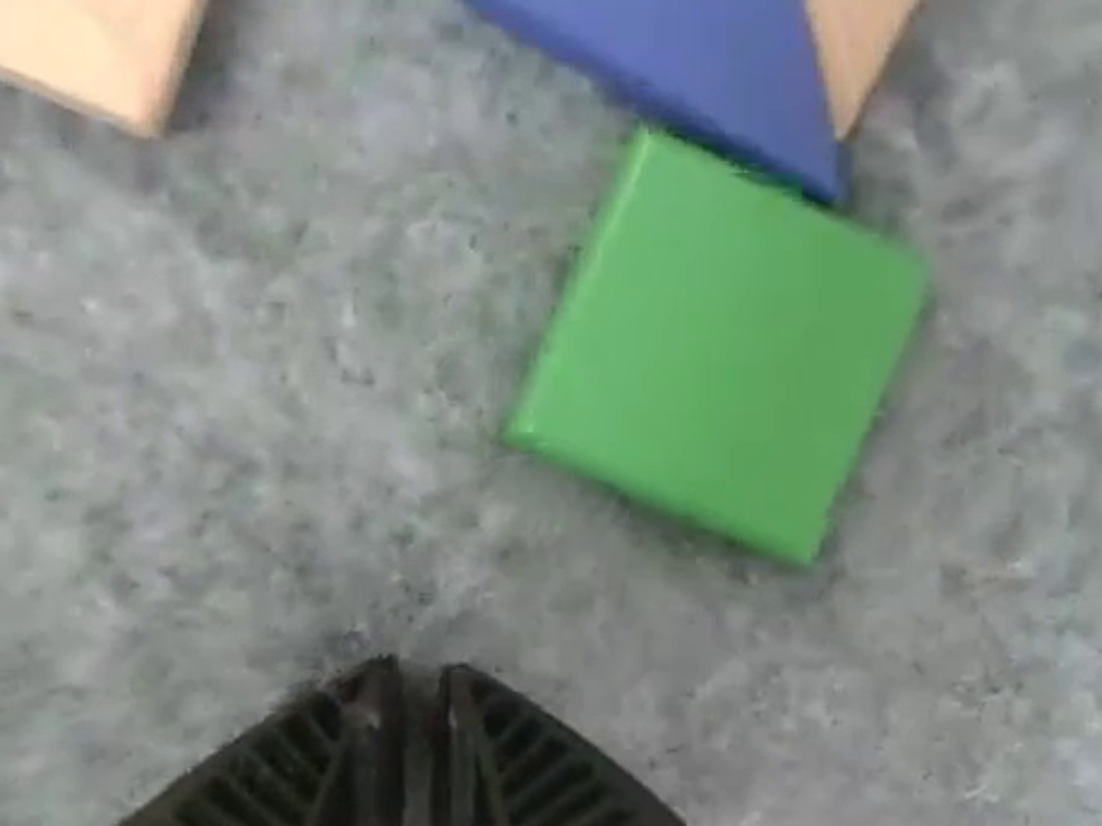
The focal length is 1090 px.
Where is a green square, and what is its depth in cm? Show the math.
Location: (731, 327)
Opposite edges: (655, 506), (788, 195)
Size in pixels = √((788 - 655)² + (506 - 195)²) = 338 px
Actual size ≈ 3.5 cm
Distance = focal length × actual size / size in pixels = 1090 × 3.5 / 338 = 11.3 cm
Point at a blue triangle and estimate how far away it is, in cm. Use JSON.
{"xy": [692, 32], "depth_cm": 11.1}
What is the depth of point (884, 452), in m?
0.13
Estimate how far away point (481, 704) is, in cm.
11.3
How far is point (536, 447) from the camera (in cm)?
11.4
